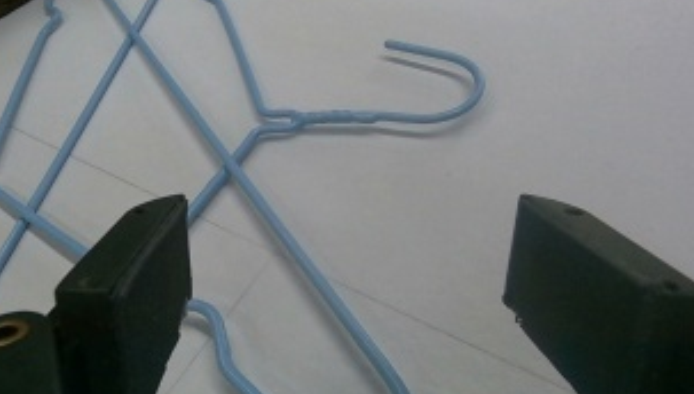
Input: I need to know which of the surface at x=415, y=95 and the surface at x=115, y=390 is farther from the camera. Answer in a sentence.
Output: It's the surface at x=415, y=95.
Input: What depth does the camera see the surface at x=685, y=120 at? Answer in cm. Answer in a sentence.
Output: The depth is 20.8 centimeters.
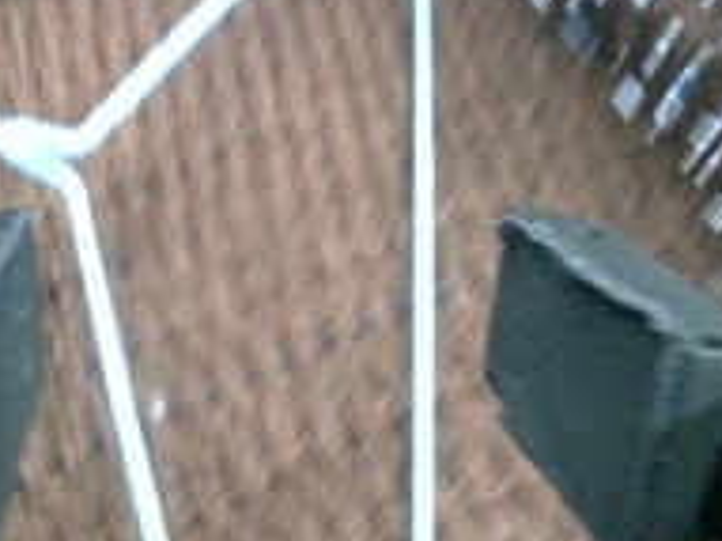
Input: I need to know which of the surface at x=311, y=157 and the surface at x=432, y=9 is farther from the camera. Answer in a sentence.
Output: It's the surface at x=432, y=9.
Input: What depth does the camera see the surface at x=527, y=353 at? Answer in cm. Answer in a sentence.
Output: The depth is 11.1 centimeters.
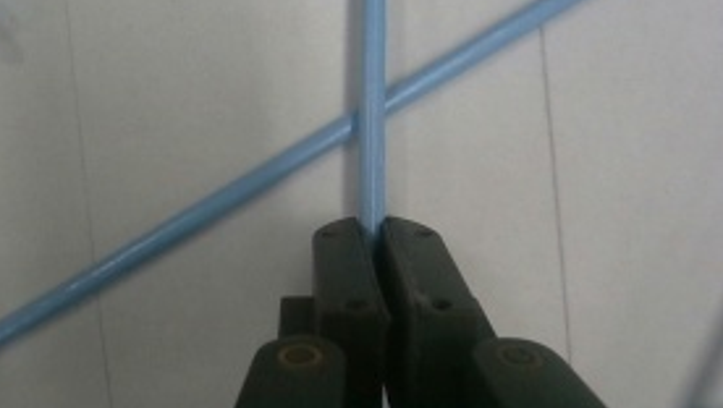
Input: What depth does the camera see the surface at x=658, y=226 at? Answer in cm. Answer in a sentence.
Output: The depth is 11.9 centimeters.
